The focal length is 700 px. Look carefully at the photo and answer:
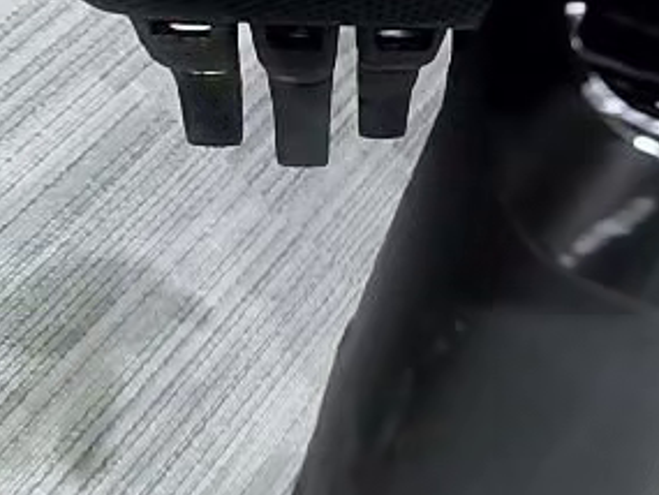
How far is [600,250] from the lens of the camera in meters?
0.066

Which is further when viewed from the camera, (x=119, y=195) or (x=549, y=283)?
(x=119, y=195)

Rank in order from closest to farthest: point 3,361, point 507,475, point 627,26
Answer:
point 627,26 → point 507,475 → point 3,361

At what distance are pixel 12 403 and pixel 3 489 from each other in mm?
63

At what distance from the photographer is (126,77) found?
0.613 m

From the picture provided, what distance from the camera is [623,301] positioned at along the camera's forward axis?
68 mm

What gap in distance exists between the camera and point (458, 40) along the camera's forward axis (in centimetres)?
8.9

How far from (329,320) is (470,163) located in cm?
61.3

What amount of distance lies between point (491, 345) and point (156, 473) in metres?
0.600

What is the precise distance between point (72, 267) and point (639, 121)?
1.938 feet

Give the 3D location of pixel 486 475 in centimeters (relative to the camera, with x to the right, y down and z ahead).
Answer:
(1.8, 2.6, 8.4)

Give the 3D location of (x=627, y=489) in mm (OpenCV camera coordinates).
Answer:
(33, 27, 81)

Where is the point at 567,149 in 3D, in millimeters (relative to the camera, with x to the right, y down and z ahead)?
(22, -9, 64)

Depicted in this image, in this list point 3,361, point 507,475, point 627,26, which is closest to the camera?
point 627,26

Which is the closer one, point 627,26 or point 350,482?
point 627,26

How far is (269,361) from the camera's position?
2.168ft

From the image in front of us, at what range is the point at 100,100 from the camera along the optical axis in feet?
1.989

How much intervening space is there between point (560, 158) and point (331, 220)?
2.027 ft

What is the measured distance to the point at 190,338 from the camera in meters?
0.635

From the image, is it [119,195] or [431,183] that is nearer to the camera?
[431,183]

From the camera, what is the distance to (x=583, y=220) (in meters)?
0.065

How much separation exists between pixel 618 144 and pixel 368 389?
46mm

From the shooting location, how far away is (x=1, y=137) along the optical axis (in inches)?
22.87
